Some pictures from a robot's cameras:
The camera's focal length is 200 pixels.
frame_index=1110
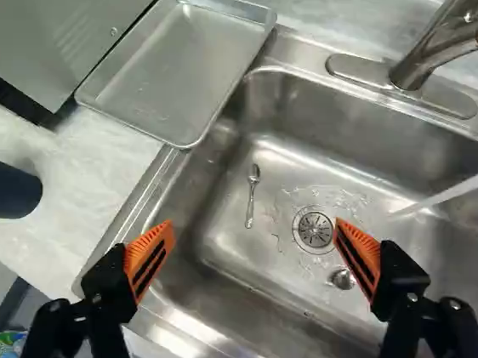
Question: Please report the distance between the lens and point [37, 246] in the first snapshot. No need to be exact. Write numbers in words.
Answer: Thirty centimetres

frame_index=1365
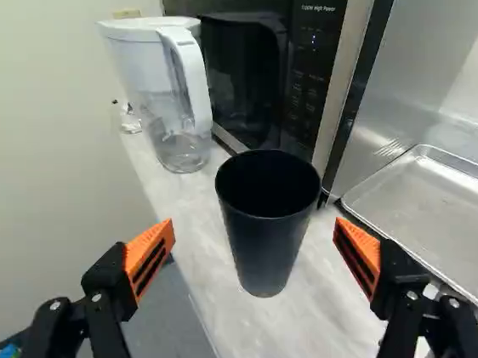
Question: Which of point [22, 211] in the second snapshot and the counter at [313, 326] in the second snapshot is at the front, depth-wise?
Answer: The counter at [313, 326] in the second snapshot

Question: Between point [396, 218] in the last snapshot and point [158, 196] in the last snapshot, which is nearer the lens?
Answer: Point [396, 218] in the last snapshot

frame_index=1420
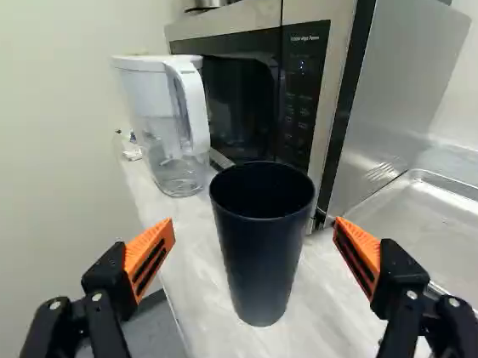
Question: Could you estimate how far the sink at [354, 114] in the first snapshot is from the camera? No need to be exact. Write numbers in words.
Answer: Thirty-six centimetres

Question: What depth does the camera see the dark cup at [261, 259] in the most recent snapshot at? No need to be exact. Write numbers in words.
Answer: Sixteen centimetres

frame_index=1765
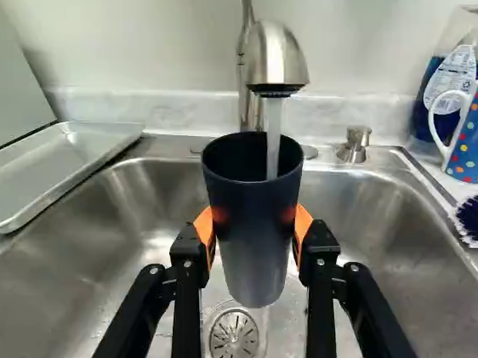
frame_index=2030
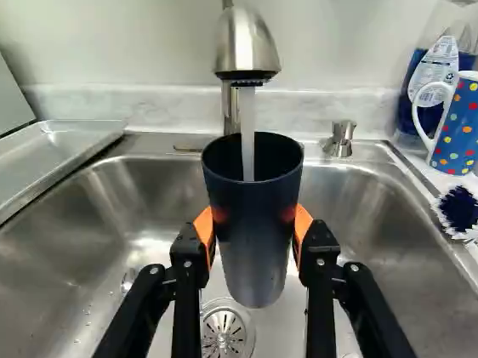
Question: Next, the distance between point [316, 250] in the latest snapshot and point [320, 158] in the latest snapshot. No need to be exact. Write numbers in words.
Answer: Twenty-seven centimetres

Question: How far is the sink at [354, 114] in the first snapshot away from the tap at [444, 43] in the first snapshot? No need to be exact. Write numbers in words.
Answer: Fifteen centimetres

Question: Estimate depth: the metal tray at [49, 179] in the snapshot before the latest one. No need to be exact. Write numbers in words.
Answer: Thirty-six centimetres

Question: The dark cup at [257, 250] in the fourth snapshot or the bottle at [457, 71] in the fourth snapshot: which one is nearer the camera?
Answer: The dark cup

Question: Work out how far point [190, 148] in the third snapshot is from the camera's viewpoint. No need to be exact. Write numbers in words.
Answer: Thirty-five centimetres

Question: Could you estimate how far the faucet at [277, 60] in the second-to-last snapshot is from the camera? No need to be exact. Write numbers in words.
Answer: Fourteen centimetres

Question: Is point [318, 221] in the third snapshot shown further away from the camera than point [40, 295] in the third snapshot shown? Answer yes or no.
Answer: No

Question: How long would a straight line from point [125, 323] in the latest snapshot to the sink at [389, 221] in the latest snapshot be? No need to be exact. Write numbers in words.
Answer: Thirty-five centimetres

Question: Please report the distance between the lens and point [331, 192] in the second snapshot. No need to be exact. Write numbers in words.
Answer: Twenty-nine centimetres

